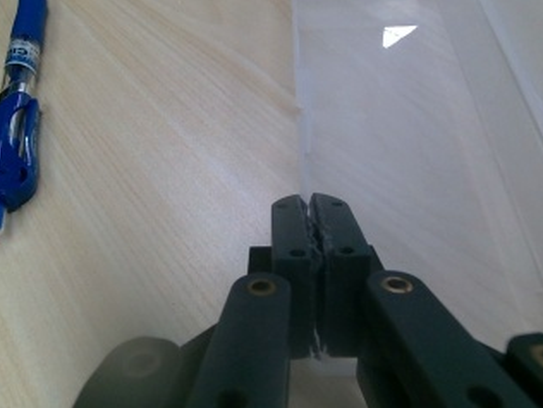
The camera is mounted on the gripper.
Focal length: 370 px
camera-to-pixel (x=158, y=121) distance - 14.7 centimetres
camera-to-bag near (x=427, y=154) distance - 13.2 centimetres
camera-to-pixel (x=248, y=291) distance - 6.8 centimetres
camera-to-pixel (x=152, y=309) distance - 11.0 centimetres
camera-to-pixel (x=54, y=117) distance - 15.2 centimetres
